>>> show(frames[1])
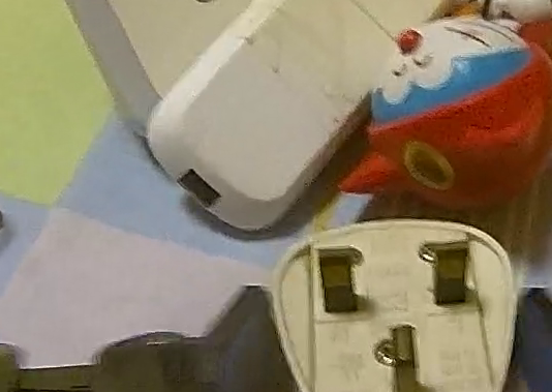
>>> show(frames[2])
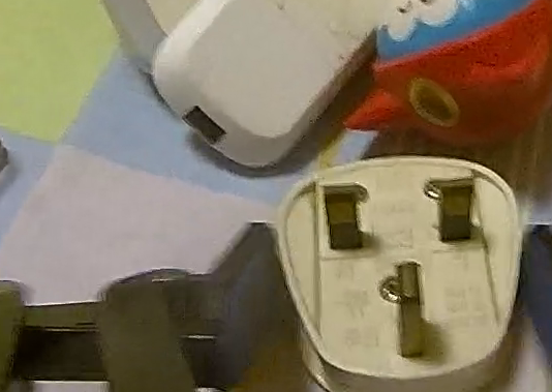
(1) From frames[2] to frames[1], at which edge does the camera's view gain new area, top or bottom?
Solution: top
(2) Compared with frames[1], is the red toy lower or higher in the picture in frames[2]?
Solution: higher
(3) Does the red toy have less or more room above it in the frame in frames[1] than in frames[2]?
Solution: more
